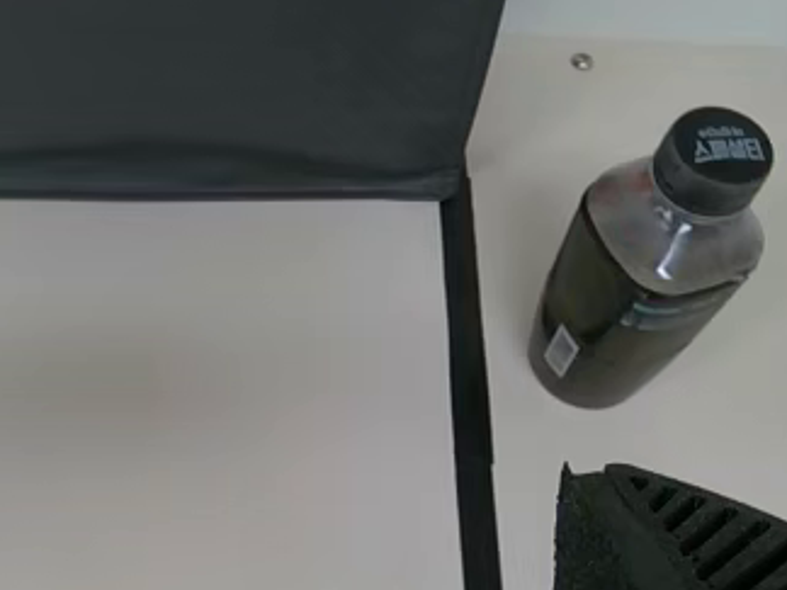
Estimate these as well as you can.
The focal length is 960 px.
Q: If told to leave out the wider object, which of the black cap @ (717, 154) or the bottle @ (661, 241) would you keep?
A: the black cap
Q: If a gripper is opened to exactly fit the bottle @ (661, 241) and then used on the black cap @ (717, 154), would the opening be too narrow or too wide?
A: too wide
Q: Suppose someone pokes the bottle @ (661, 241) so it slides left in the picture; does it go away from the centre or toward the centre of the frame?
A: toward the centre
